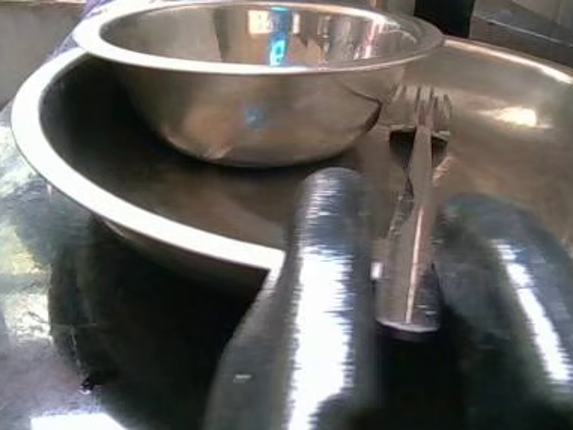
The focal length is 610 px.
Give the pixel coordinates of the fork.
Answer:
(411, 208)

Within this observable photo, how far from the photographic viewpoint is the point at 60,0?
0.470 metres

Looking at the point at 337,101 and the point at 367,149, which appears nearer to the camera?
the point at 337,101

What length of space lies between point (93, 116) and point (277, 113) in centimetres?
6.1

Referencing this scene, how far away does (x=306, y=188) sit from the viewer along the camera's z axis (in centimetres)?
9.6

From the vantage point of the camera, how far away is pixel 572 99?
0.218 meters

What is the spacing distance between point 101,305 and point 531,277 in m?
0.105

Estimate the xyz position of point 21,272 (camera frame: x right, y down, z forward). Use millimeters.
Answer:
(-65, 14, 153)

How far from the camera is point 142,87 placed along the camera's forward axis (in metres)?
0.192

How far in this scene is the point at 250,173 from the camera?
21.1 cm

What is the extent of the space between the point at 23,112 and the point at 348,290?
124 millimetres

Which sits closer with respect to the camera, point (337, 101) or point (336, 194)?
point (336, 194)

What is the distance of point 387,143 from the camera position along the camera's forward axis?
22.9cm

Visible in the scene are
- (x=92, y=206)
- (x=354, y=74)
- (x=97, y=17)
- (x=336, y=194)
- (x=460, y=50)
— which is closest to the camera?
(x=336, y=194)

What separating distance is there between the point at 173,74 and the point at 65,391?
95 mm

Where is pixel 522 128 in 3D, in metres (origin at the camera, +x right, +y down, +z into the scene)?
(0.091, -0.033, 0.227)

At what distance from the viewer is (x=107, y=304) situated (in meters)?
0.145

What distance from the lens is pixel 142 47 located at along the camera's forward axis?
8.74 inches
